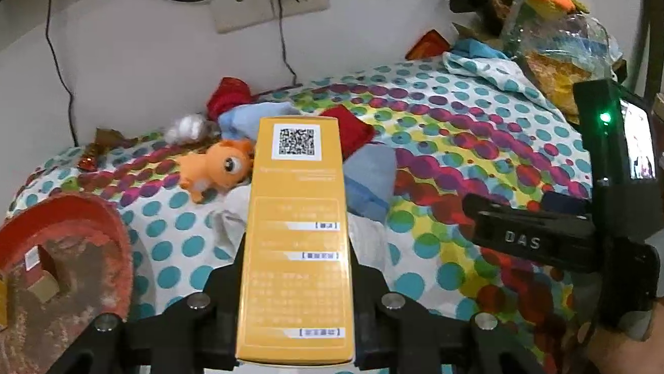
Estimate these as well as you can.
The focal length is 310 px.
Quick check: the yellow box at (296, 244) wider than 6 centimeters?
No.
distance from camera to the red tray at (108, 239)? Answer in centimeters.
Approximately 29.0 centimeters.
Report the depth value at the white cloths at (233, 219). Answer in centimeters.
Approximately 22.5 centimeters.
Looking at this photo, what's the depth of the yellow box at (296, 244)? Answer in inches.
Approximately 3.3 inches.
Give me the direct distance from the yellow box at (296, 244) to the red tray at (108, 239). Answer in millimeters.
Approximately 299 millimeters.
